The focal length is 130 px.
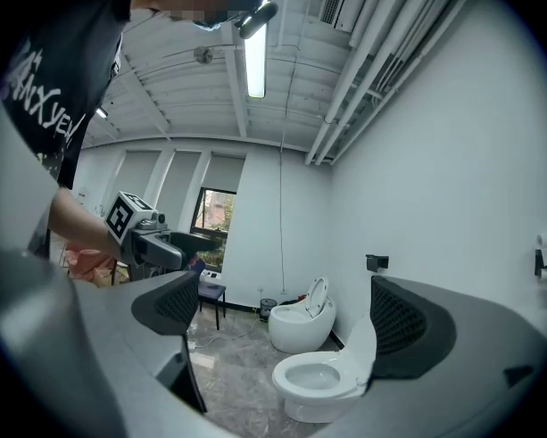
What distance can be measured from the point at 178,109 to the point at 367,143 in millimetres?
3030

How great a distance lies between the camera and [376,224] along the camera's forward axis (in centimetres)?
108.4

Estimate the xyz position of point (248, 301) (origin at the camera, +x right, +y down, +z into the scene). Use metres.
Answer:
(-0.386, 1.260, 1.902)

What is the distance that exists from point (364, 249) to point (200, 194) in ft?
8.986

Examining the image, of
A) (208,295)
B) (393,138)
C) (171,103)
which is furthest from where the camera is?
(171,103)

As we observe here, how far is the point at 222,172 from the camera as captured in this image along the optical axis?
2.418 metres

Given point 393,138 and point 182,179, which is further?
point 182,179

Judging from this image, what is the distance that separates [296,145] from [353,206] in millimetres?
1388

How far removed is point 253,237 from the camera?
81.14 inches

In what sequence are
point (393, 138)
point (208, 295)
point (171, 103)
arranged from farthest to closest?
point (171, 103)
point (208, 295)
point (393, 138)

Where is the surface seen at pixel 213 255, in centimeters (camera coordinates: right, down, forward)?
(-105.8, 65.4, 226.8)

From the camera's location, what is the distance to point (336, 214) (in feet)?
6.291

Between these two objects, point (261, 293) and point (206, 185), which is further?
point (206, 185)

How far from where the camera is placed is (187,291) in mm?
68

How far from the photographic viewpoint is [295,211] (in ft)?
7.036

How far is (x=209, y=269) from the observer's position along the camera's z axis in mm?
2195

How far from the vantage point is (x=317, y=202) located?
2.180m

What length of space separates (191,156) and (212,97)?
125.6cm

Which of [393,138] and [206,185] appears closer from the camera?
[393,138]

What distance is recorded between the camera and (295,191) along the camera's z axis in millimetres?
2201

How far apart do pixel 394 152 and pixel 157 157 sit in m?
4.021

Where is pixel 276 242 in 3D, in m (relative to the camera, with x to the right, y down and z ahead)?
(0.040, 0.357, 2.061)

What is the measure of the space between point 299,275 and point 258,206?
1.252 meters
